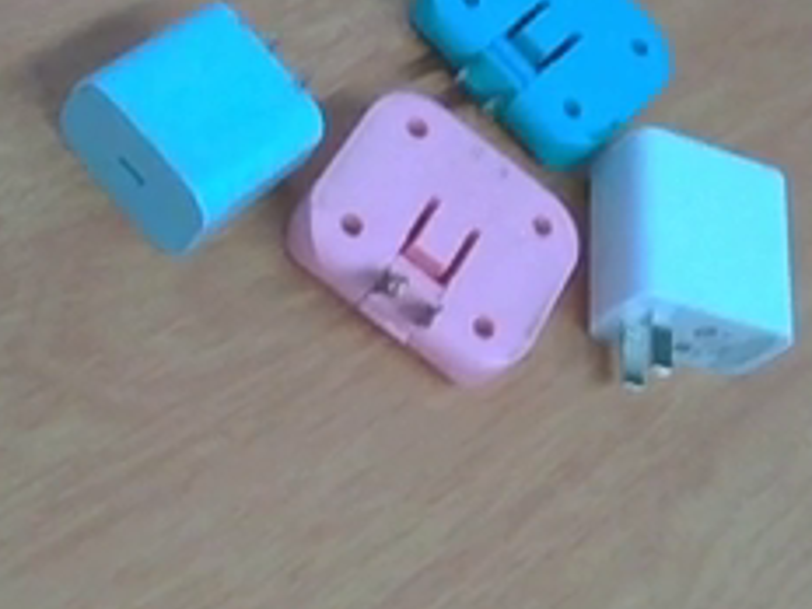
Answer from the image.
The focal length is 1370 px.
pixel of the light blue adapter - column 183, row 124
